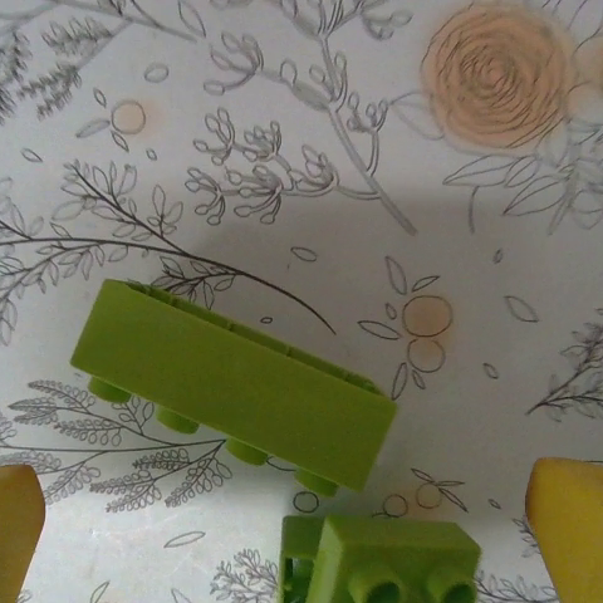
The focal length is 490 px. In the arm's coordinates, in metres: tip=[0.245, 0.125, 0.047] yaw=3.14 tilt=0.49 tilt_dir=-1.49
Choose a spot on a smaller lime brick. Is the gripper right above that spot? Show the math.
Smaller lime brick: pixel (383, 558)
Where the gripper would land: (286, 482)
Offset right in the image ≈ 0.019 m
Offset up in the image ≈ -0.014 m
Image right, in the arm's axes = (cos(yaw), sin(yaw)) = (cos(3.14), sin(3.14)) = (-1.000, 0.002)
Image up, in the arm's axes = (-sin(yaw), cos(yaw)) = (-0.002, -1.000)
Move = offset right · image right + offset up · image up = 0.019 · (-1.000, 0.002) + (-0.014) · (-0.002, -1.000) = (-0.019, 0.014) m
New position = tip + move = (0.245, 0.125) + (-0.019, 0.014) = (0.226, 0.139) m
Length of the move = √((-0.019)² + 0.014²) = 0.024 m
Lined up (within 0.02 m)? 0.024 ≥ 0.02, so no
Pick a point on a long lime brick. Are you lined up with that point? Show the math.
Long lime brick: pixel (233, 383)
Where the gripper would land: (286, 482)
Offset right in the image ≈ -0.010 m
Offset up in the image ≈ 0.019 m
Image right, in the arm's axes = (cos(yaw), sin(yaw)) = (cos(3.14), sin(3.14)) = (-1.000, 0.002)
Image up, in the arm's axes = (-sin(yaw), cos(yaw)) = (-0.002, -1.000)
Move = offset right · image right + offset up · image up = -0.010 · (-1.000, 0.002) + 0.019 · (-0.002, -1.000) = (0.010, -0.019) m
New position = tip + move = (0.245, 0.125) + (0.010, -0.019) = (0.255, 0.106) m
Length of the move = √(0.010² + (-0.019)²) = 0.021 m
Lined up (within 0.02 m)? 0.021 ≥ 0.02, so no
